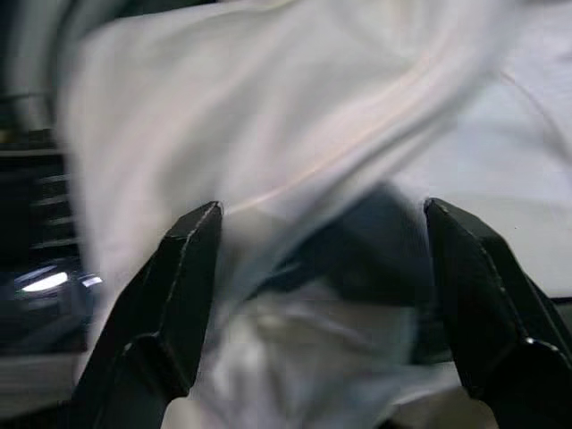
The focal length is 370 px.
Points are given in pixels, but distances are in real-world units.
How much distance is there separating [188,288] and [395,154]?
0.230 feet

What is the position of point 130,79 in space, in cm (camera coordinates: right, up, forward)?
(-5.4, 4.5, 12.0)

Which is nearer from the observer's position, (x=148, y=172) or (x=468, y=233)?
(x=468, y=233)

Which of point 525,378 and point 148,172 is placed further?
point 148,172

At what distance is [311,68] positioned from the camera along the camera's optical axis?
4.36 inches

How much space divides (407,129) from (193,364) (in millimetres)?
85

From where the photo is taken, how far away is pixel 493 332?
7.2cm

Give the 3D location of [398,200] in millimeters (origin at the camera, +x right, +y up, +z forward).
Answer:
(33, 4, 111)

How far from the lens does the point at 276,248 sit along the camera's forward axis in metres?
0.110

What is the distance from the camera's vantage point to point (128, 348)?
0.062 meters

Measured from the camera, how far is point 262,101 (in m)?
0.109

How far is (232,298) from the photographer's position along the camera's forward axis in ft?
0.370

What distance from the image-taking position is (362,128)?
10.5cm

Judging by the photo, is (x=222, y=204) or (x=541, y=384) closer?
(x=541, y=384)

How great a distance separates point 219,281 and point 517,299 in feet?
0.249

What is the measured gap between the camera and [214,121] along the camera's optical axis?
10.8cm
